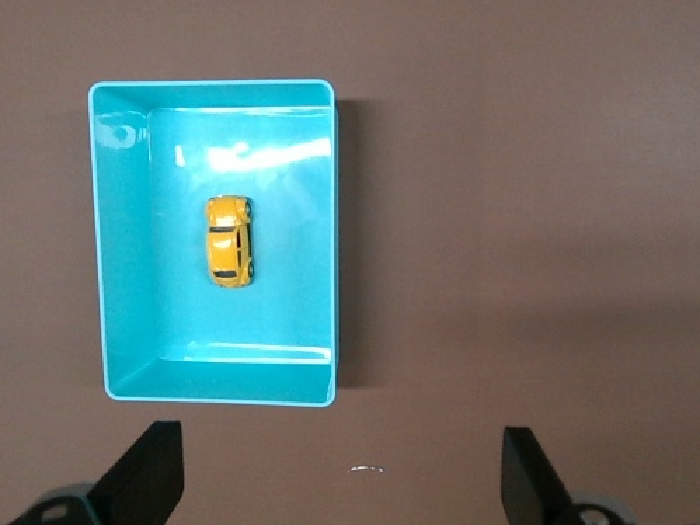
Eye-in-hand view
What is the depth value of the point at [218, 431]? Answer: The camera is 0.68 m from the point at [218, 431].
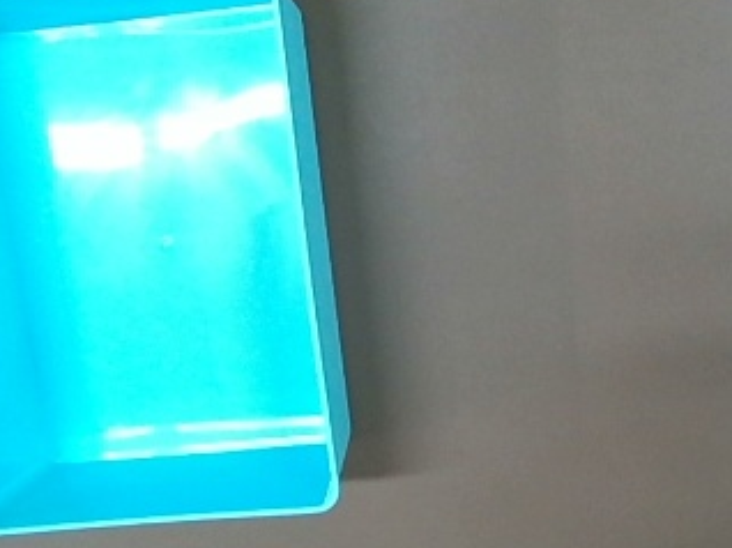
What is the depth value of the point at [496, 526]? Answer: The camera is 0.62 m from the point at [496, 526].
